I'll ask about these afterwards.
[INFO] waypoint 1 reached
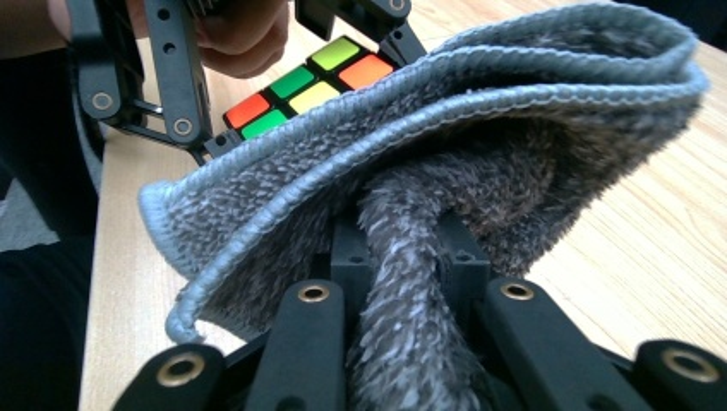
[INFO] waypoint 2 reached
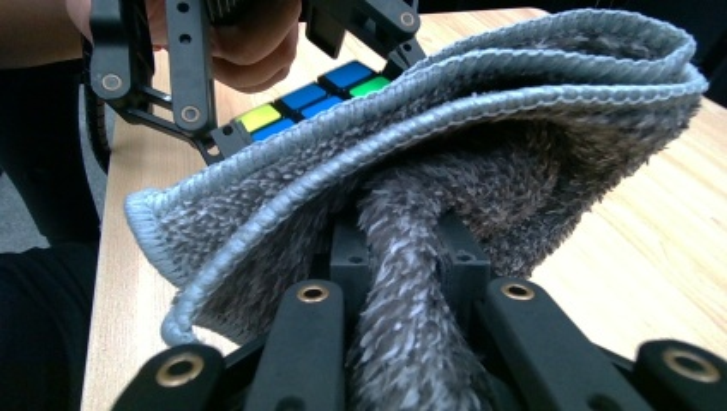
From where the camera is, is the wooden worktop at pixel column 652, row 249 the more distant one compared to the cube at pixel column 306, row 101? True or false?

true

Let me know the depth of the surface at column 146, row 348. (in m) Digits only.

0.185

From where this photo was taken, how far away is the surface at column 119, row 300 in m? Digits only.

0.201

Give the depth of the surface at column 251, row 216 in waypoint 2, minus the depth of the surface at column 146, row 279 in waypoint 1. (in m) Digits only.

-0.122

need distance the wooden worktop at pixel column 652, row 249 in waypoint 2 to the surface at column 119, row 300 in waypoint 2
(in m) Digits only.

0.337

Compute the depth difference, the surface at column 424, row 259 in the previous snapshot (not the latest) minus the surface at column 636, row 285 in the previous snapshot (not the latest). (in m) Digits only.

-0.133

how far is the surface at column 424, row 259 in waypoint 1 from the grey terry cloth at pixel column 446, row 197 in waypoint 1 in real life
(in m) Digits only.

0.019

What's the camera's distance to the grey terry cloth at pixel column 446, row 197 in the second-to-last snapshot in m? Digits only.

0.084

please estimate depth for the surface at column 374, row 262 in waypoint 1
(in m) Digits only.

0.074

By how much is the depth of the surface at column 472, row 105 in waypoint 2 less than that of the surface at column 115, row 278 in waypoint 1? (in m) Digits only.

0.124

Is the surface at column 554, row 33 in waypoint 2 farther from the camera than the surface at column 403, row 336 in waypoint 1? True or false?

true

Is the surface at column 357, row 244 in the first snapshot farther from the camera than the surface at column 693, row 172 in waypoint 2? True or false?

false

